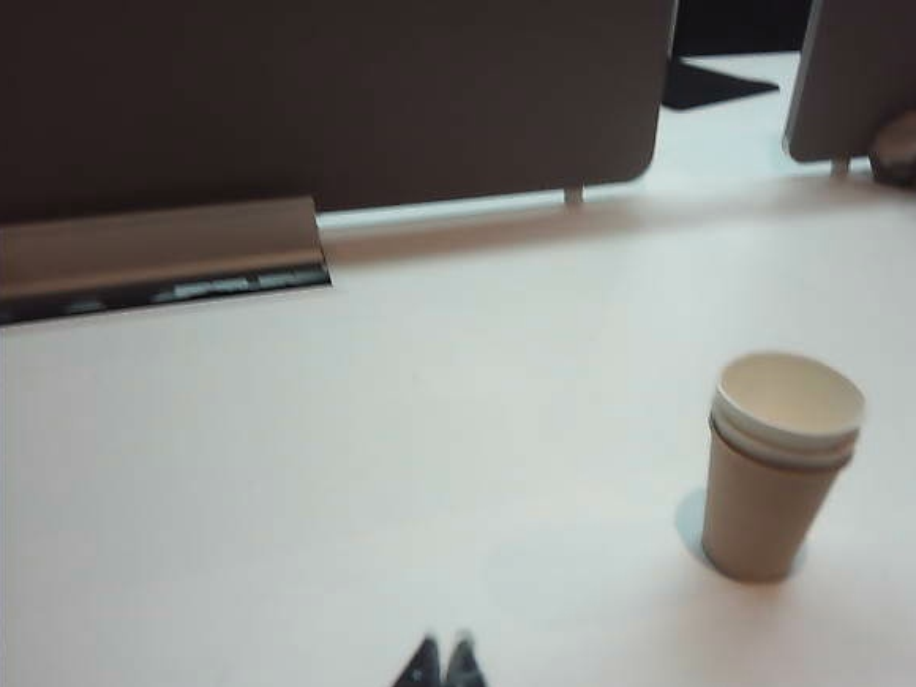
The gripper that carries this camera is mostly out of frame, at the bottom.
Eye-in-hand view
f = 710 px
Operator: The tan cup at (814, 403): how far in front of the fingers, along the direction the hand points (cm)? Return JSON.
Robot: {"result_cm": 26.4}
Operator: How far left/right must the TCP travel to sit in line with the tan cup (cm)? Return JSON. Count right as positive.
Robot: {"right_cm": 16.5}
